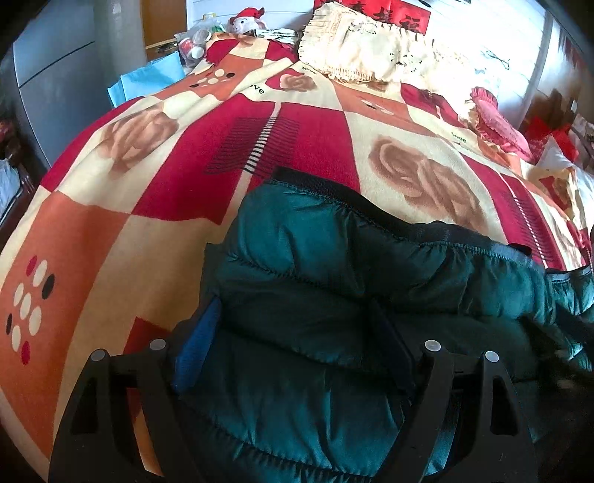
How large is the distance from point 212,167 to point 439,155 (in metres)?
0.369

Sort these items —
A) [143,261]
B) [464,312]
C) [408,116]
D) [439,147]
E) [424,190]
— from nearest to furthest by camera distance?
1. [464,312]
2. [143,261]
3. [424,190]
4. [439,147]
5. [408,116]

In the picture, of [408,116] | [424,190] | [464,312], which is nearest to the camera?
[464,312]

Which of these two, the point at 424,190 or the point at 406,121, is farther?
the point at 406,121

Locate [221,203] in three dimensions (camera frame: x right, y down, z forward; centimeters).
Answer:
(-7.1, -4.0, 21.7)

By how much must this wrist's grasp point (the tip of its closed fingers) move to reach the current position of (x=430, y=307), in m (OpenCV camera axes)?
(0.084, 0.004, -0.012)

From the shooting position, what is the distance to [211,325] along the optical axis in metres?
0.102

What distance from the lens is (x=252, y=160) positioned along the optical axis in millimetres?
256

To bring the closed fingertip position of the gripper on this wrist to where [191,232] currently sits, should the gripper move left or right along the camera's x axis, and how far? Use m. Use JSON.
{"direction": "left", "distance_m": 0.094}

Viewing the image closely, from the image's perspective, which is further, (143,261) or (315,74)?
(315,74)

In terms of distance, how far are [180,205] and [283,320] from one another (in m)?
0.171

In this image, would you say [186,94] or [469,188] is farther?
[186,94]

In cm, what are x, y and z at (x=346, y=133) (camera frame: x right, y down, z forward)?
(8.2, -17.0, 32.2)

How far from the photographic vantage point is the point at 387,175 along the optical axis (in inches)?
10.68

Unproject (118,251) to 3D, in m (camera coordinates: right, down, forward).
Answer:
(-0.176, 0.009, 0.182)

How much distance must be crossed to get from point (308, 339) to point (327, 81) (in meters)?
0.668

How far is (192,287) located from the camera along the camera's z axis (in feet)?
0.550

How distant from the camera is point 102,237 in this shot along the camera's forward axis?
0.189 m

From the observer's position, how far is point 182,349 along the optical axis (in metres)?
0.073

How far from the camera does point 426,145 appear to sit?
0.337 m

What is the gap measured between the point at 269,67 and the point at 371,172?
50.1 centimetres

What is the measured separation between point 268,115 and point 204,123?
10.8 cm

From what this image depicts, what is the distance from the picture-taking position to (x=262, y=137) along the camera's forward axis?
0.944ft

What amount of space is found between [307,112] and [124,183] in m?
0.314

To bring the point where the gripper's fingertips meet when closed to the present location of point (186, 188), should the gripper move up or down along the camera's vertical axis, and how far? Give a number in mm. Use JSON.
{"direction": "up", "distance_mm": 96}

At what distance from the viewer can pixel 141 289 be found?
0.163 meters

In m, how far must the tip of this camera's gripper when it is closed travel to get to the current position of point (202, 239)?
0.107
